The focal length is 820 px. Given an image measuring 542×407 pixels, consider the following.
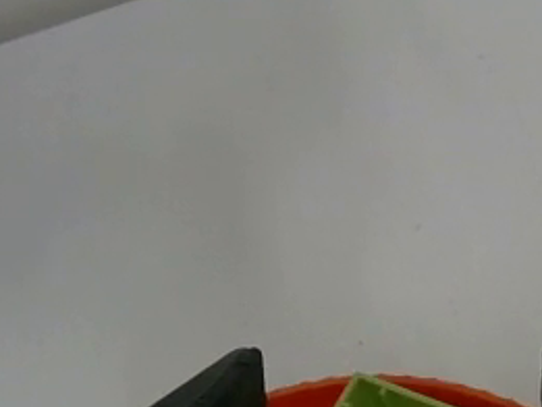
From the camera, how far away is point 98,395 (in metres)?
0.306

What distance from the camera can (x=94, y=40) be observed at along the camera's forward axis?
442 mm

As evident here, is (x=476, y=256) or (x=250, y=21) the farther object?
(x=250, y=21)

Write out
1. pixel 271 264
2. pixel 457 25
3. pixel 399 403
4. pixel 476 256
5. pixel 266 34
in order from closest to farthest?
pixel 399 403 < pixel 476 256 < pixel 271 264 < pixel 457 25 < pixel 266 34

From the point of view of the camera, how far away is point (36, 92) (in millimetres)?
427

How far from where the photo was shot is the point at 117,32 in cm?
44.1

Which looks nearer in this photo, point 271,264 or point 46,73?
point 271,264

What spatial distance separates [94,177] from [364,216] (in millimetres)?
126

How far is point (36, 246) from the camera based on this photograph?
1.187ft

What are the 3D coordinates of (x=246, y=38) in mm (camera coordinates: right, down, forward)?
(-11, -79, 412)

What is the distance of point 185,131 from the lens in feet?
1.254

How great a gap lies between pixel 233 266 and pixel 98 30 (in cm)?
17.9

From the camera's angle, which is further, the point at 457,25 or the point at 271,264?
the point at 457,25

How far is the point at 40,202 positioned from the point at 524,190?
8.13 inches

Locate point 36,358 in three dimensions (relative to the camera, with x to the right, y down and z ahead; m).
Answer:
(-0.086, 0.058, 0.325)

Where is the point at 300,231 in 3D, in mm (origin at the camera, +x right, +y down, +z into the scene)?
(12, 11, 328)

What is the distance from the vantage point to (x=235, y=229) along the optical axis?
0.338 metres

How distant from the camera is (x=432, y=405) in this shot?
0.159 meters

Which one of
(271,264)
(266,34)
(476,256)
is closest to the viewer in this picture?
(476,256)

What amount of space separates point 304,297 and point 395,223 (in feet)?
0.152

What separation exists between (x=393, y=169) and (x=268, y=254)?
0.202 feet

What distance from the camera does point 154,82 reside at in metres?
0.409

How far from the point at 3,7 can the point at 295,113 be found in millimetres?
187
